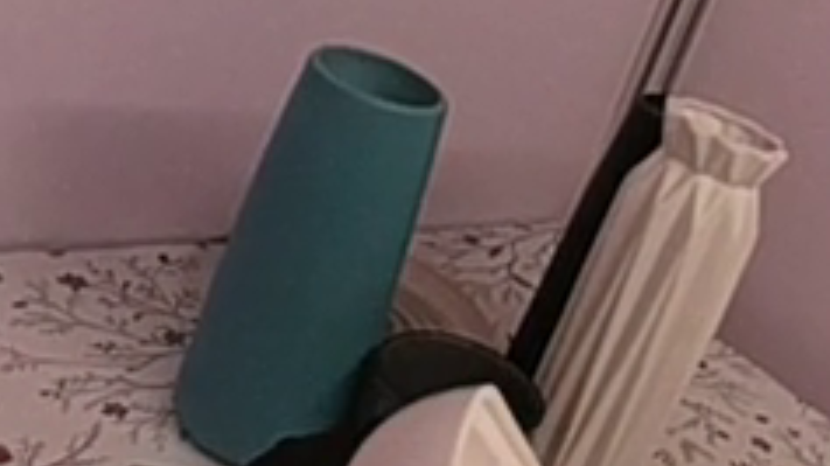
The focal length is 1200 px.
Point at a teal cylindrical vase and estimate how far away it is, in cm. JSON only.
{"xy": [295, 313], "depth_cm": 55.4}
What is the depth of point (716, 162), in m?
0.610
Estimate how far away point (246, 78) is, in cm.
76.5
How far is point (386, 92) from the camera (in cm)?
58.1
